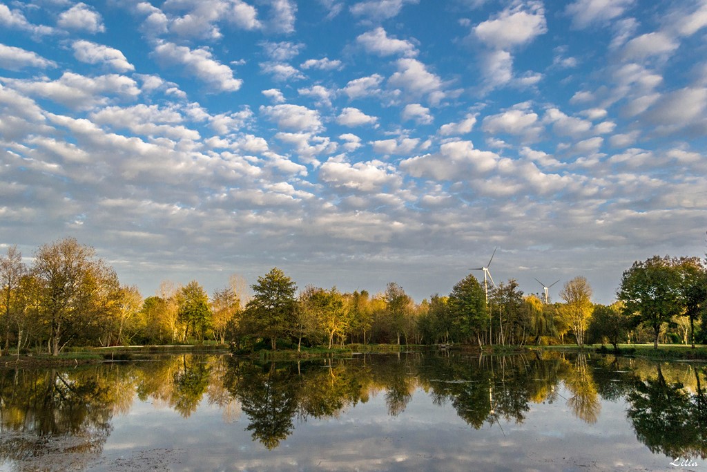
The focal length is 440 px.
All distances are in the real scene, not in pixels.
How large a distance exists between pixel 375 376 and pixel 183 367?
69.5 feet

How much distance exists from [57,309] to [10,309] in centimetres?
550

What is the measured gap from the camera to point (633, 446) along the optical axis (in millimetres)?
13969

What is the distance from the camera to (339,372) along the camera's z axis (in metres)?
38.8

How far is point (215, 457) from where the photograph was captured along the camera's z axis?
42.4 ft

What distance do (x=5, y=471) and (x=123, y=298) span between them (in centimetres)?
6078

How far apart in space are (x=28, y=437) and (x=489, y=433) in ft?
52.0

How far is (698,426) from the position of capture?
16.4 meters

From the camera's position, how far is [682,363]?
4400 cm

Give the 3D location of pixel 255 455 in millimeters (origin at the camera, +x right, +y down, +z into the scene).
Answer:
(-2933, 6572, 13180)

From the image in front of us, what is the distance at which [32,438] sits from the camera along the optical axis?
14.8 meters

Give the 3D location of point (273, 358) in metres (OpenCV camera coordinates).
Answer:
(-10.76, 16.35, 58.72)

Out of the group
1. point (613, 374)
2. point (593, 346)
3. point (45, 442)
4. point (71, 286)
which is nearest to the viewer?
point (45, 442)

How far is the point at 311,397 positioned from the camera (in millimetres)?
24312

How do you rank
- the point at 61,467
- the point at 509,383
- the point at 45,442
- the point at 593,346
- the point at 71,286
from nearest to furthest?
the point at 61,467
the point at 45,442
the point at 509,383
the point at 71,286
the point at 593,346

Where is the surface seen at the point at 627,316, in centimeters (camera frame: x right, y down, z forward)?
(4015, 1175, 6438)

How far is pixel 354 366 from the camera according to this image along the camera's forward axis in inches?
1754

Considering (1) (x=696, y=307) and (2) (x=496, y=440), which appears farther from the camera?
(1) (x=696, y=307)

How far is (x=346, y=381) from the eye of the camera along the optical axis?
3153cm

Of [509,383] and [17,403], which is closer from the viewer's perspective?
[17,403]

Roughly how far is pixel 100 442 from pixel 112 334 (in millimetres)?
74868

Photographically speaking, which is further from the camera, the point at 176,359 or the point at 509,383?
the point at 176,359

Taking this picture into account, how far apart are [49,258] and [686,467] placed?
55.7 meters
